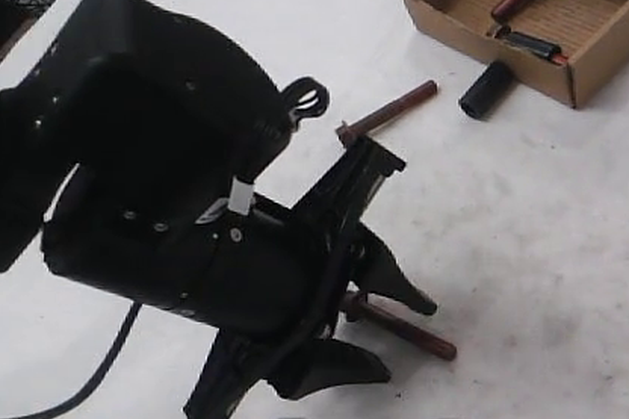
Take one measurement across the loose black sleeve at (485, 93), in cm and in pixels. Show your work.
Actual span ~ 3.9 cm
Edge pixels: (467, 114), (509, 67)
Span in pixels = sqrt((509 - 467)**2 + (114 - 67)**2) = 63 px
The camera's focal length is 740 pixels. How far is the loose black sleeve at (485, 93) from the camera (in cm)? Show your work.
Distance = focal length * actual span / span in pixels = 740 * 3.9 / 63 = 45.8 cm
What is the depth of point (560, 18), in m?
0.49
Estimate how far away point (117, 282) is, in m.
0.28
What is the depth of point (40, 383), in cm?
50.6
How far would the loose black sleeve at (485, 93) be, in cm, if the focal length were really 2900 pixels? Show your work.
Distance = focal length * actual span / span in pixels = 2900 * 3.9 / 63 = 179.5 cm
